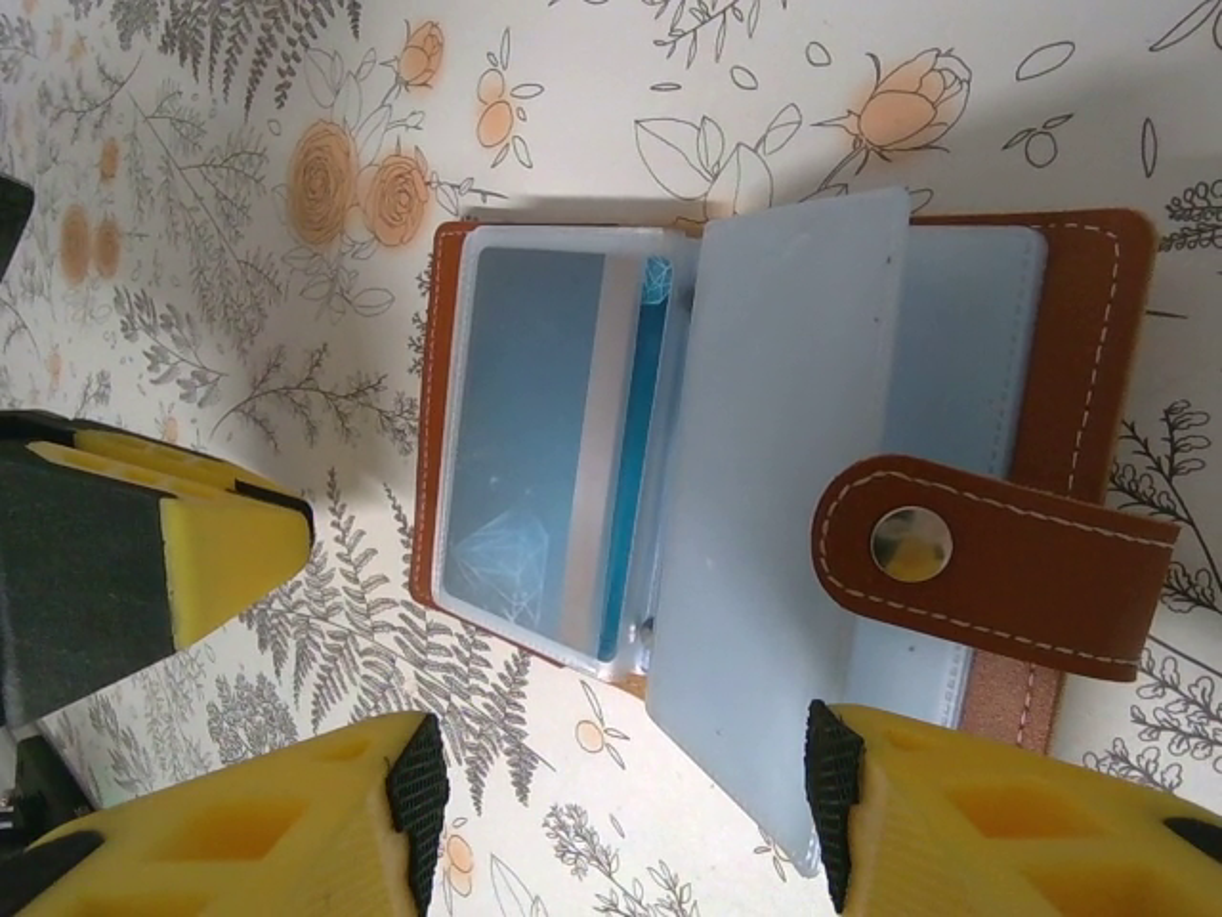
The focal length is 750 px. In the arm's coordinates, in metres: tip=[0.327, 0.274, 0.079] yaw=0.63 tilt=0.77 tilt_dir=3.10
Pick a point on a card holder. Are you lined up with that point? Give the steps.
Card holder: pixel (1077, 381)
Going straight down, the gripper lands at: (753, 676)
Error right in the picture ~ 0.045 m
Error up in the picture ~ 0.046 m
Picture right, in the arm's axes = (cos(yaw), sin(yaw)) = (cos(0.63), sin(0.63)) = (0.808, 0.589)
Picture up, in the arm's axes = (-sin(yaw), cos(yaw)) = (-0.589, 0.808)
Move = error right * picture right + error up * picture up = 0.045 * (0.808, 0.589) + 0.046 * (-0.589, 0.808) = (0.009, 0.064) m
Goal = tip + move = (0.327, 0.274) + (0.009, 0.064) = (0.336, 0.338) m
Length of the move = sqrt(0.009**2 + 0.064**2) = 0.065 m
Lined up (within 0.02 m)? 0.065 >= 0.02, so no
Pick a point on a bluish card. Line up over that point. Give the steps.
Bluish card: pixel (520, 434)
Going straight down, the gripper lands at: (753, 676)
Error right in the picture ~ -0.065 m
Error up in the picture ~ 0.042 m
Picture right, in the arm's axes = (cos(yaw), sin(yaw)) = (cos(0.63), sin(0.63)) = (0.808, 0.589)
Picture up, in the arm's axes = (-sin(yaw), cos(yaw)) = (-0.589, 0.808)
Move = error right * picture right + error up * picture up = -0.065 * (0.808, 0.589) + 0.042 * (-0.589, 0.808) = (-0.077, -0.004) m
Goal = tip + move = (0.327, 0.274) + (-0.077, -0.004) = (0.250, 0.270) m
Length of the move = sqrt((-0.077)**2 + (-0.004)**2) = 0.077 m
Lined up to begin with (within 0.02 m)? 0.077 >= 0.02, so no
